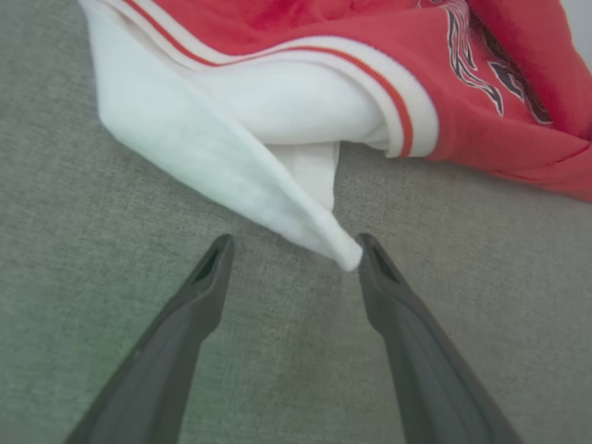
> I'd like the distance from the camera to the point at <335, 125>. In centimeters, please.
9.7 cm.
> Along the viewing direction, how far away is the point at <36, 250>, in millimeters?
84 mm.
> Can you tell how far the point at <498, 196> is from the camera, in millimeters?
162 mm.
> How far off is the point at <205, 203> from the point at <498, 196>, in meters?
0.153 m.
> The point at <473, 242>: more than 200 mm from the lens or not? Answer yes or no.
No.
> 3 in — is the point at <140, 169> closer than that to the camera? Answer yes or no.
No.
